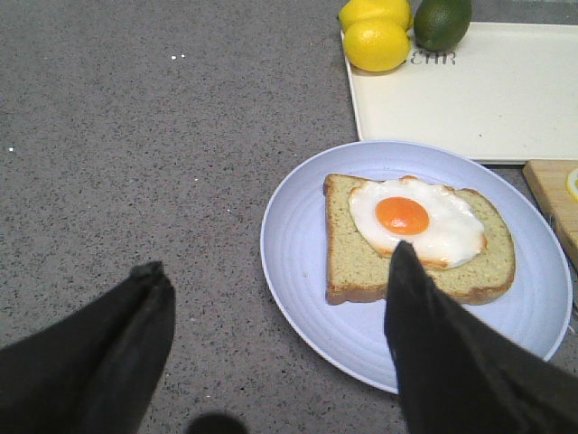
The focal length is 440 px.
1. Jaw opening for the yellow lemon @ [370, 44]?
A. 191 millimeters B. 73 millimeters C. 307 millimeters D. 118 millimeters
B
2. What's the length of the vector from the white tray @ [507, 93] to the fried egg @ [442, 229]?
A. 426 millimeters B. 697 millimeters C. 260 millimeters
C
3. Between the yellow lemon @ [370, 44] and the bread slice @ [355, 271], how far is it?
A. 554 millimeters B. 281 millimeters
B
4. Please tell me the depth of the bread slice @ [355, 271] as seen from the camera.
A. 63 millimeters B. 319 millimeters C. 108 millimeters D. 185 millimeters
B
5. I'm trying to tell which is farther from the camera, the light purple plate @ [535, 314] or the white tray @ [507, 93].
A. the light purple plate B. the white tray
B
